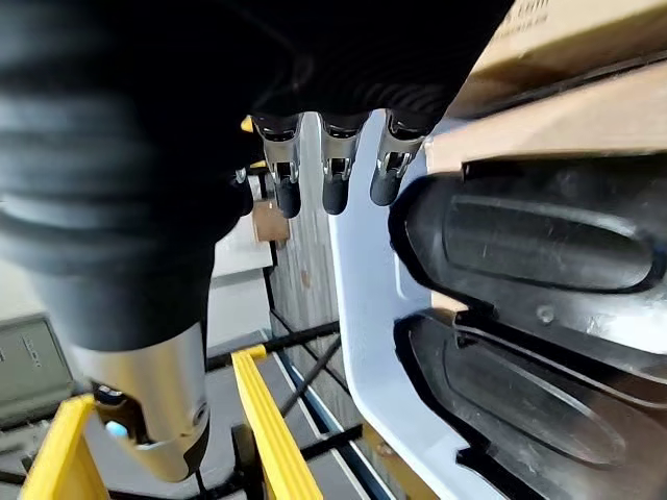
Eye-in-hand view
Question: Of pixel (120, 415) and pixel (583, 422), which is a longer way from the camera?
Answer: pixel (583, 422)

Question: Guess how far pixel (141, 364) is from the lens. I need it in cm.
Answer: roughly 6.8 cm

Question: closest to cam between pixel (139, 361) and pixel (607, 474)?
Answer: pixel (139, 361)

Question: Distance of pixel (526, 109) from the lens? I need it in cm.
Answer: roughly 26.7 cm

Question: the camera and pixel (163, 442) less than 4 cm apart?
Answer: no

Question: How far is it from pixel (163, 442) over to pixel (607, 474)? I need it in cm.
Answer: roughly 30.7 cm

